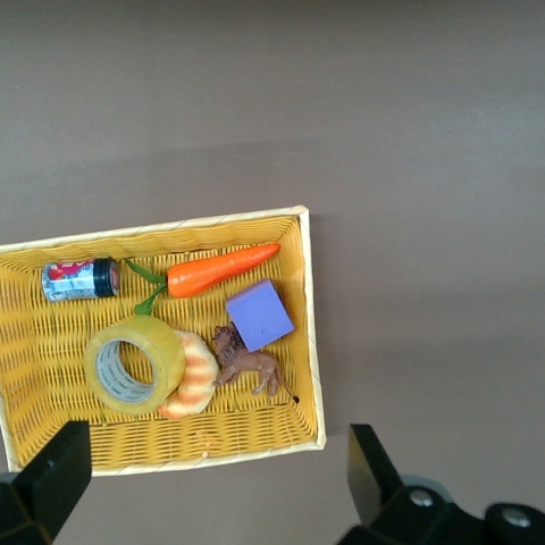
Give the lateral move that would center the gripper on the striped orange croissant-shaped toy.

0.063 metres left.

Along the approach vector, what's the offset from the TCP to the striped orange croissant-shaped toy?

0.370 metres.

